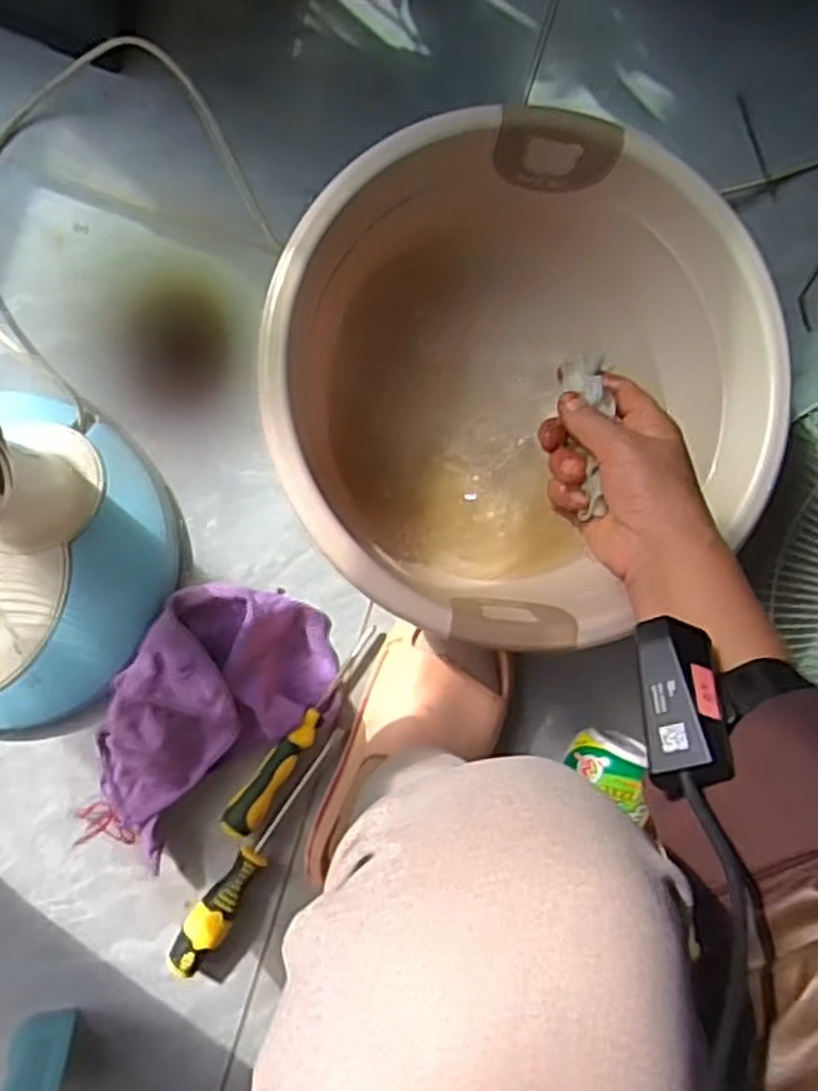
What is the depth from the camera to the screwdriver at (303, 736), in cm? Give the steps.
Edge pixels: (383, 641), (228, 834)
True span across the line of sight ≈ 20.2 cm
Apparent span = √((383 − 228)² + (834 − 641)²) = 248 px
Focal length ≈ 810 px
Depth = focal length × true span ÷ apparent span = 810 × 20.2 ÷ 248 = 66.0 cm
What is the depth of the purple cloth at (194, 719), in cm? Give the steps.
Edge pixels: (284, 594), (121, 840)
True span across the line of sight ≈ 23.3 cm
Apparent span = √((284 − 121)² + (840 − 594)²) = 295 px
Depth = focal length × true span ÷ apparent span = 810 × 23.3 ÷ 295 = 64.0 cm
